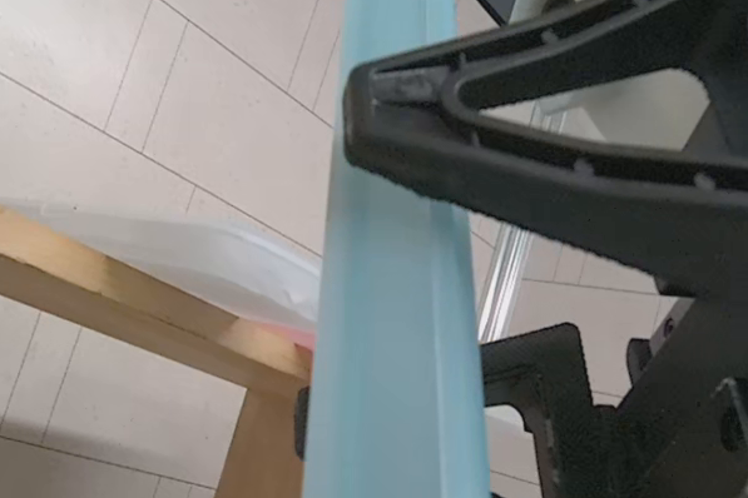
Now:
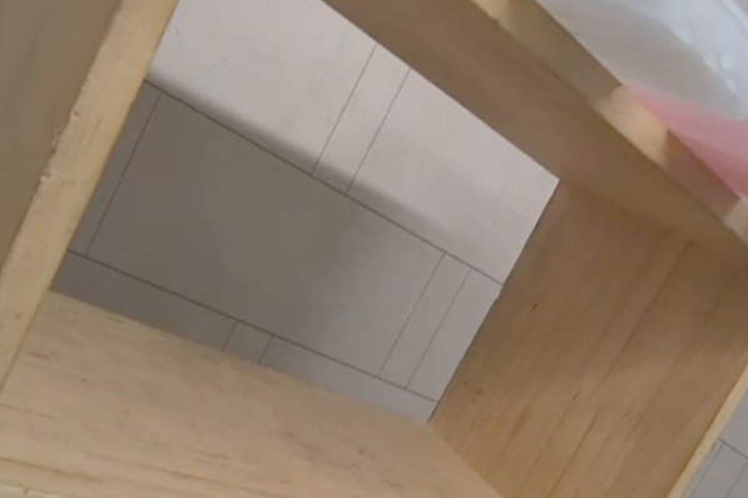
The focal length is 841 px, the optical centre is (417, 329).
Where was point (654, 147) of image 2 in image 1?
[285, 361]
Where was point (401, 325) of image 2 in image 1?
out of view
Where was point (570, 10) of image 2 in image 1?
[163, 271]
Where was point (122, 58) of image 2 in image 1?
out of view
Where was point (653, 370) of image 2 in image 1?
out of view
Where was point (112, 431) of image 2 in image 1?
out of view
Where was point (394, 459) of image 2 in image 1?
out of view
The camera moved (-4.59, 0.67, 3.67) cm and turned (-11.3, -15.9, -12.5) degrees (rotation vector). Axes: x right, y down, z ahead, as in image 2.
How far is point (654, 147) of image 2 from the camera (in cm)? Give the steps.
Match in image 1: (285, 361)
Lens distortion: small, but non-square pixels can throw off triangulation
Estimated depth ≈ 35.8 cm
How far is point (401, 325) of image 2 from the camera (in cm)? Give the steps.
Match in image 1: out of view, so can't triangulate
Estimated depth ≈ 77.9 cm
